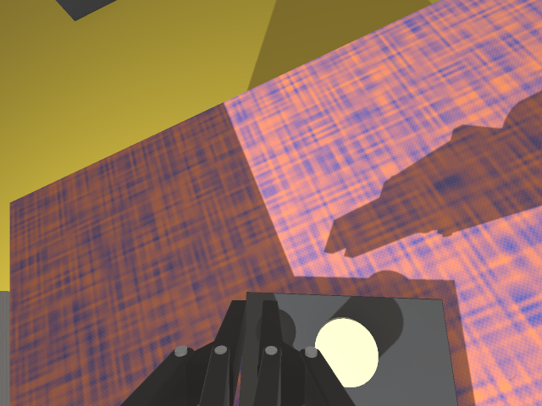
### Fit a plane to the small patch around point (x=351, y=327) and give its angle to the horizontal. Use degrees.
0

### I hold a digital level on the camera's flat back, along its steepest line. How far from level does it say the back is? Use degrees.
23

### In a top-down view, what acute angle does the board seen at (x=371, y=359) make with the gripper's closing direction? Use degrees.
2

